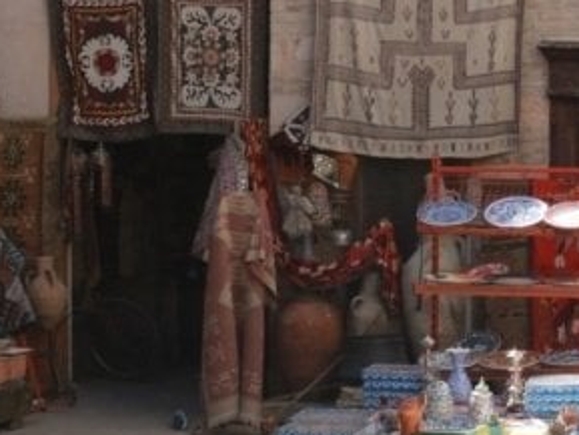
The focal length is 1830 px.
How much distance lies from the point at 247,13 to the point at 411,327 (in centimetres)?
287

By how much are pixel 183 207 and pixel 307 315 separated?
4863 millimetres

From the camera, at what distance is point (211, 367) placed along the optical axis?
13545 millimetres

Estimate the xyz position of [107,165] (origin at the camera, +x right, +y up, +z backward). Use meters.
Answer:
(-1.53, 0.44, -15.59)

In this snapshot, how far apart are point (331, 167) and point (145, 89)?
1.80 metres

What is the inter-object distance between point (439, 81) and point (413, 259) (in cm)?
140

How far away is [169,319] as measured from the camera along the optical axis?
1823 cm

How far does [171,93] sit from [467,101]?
8.00ft

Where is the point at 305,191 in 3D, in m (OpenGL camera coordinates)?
(0.13, 0.20, -14.39)

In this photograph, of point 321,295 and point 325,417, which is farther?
point 321,295

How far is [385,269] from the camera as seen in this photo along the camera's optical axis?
555 inches

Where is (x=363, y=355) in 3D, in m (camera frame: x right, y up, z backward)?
(0.58, -1.08, -14.28)

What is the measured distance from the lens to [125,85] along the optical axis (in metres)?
15.0

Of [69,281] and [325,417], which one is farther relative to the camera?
[69,281]

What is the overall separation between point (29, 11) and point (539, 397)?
6619 millimetres

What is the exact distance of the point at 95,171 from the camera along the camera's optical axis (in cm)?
1566

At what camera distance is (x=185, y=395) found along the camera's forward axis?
15.6m

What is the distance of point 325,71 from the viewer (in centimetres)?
1420

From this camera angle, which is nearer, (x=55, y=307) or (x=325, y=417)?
(x=325, y=417)

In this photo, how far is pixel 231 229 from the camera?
13477 mm

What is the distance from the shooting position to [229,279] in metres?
13.4
